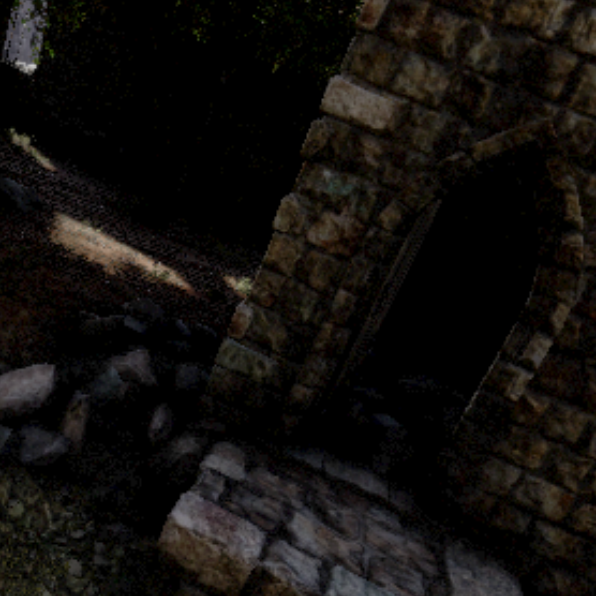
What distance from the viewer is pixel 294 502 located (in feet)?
22.9

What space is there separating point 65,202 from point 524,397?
439 inches

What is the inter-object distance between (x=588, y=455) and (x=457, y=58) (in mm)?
4173

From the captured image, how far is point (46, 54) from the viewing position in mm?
21361

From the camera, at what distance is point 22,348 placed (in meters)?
8.44

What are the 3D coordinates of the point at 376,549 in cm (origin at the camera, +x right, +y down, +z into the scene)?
(74, 251, 681)

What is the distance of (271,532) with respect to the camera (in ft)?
20.5

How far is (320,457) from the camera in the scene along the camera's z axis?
26.5 ft

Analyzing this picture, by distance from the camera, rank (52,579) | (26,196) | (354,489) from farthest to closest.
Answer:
(26,196)
(354,489)
(52,579)

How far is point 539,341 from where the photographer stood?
291 inches

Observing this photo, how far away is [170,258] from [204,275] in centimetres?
84

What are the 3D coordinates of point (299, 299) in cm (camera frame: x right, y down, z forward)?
(-3, 4, 766)

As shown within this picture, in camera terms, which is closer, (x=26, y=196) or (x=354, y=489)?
(x=354, y=489)

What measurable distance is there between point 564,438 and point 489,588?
1.73 metres

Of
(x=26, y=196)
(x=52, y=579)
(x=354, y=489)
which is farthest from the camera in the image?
(x=26, y=196)

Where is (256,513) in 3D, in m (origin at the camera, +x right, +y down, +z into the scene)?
(-0.42, 2.08, 6.44)

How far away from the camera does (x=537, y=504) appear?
768cm

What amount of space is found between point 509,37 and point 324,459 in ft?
15.4

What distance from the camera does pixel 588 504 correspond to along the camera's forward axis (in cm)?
761

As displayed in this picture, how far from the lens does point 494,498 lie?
7727 millimetres

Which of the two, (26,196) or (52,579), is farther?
(26,196)

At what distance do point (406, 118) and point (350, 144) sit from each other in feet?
1.87
